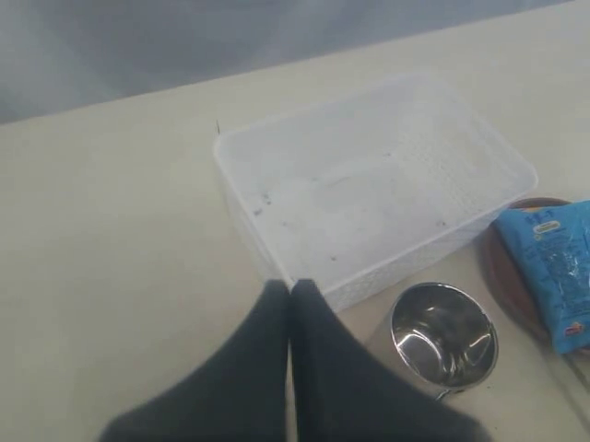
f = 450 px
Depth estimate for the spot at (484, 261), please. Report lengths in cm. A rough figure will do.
41 centimetres from the camera.

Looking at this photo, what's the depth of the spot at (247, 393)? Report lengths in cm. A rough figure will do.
Roughly 6 centimetres.

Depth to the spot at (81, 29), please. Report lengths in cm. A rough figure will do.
45 centimetres, roughly.

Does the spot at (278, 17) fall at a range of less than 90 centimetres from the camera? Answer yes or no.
yes

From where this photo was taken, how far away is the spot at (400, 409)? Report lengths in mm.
That's 60 millimetres.

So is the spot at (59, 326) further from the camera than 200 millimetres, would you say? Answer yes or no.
yes

